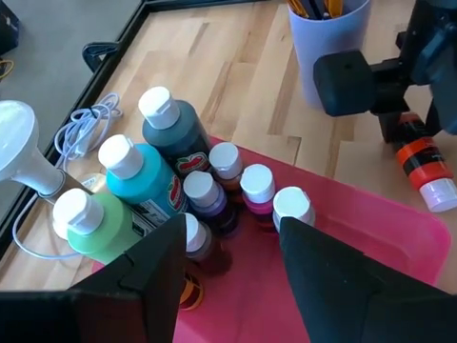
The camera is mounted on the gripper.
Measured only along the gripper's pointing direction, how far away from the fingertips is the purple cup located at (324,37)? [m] 0.22 metres
